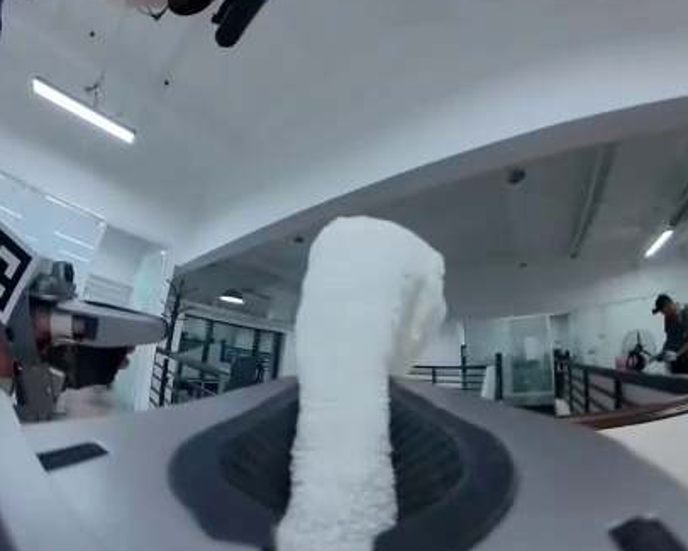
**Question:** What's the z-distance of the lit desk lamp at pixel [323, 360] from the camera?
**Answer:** Not found

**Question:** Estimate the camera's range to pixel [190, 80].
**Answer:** 2.09 meters

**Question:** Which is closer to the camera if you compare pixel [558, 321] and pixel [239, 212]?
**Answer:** Pixel [239, 212]

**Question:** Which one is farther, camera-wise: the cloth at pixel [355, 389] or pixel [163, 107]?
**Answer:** Pixel [163, 107]

